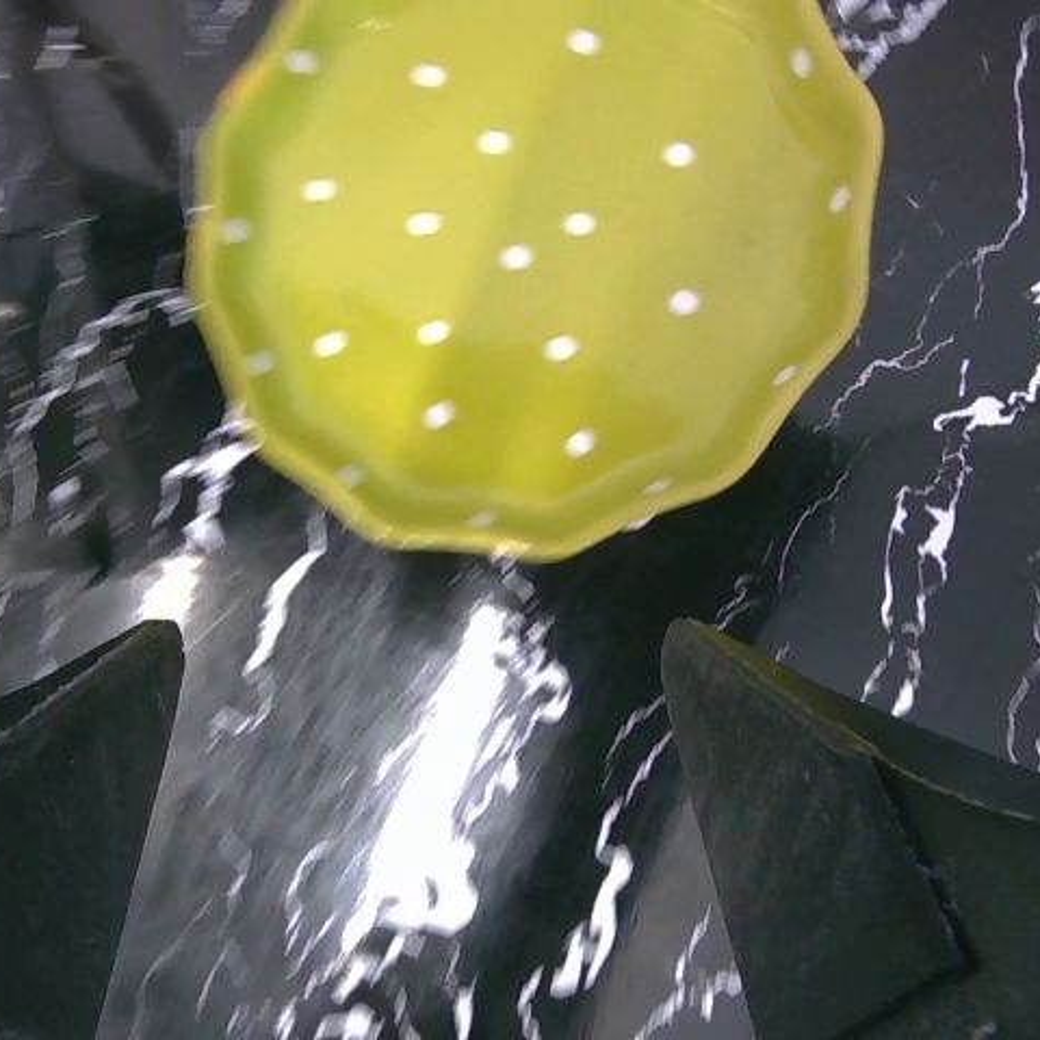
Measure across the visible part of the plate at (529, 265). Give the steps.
True size ≈ 19.6 cm
Edge pixels: (189, 279), (867, 279)
Apparent size = 867 - 189 = 678 px
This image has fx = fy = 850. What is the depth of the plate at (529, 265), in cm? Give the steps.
Depth = focal length · true size / apparent size = 850 · 19.6 / 678 = 24.6 cm
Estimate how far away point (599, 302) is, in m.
0.247
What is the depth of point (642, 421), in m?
0.243
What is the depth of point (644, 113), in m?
0.245
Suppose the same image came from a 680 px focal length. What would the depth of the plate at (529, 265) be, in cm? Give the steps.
Depth = focal length · true size / apparent size = 680 · 19.6 / 678 = 19.7 cm
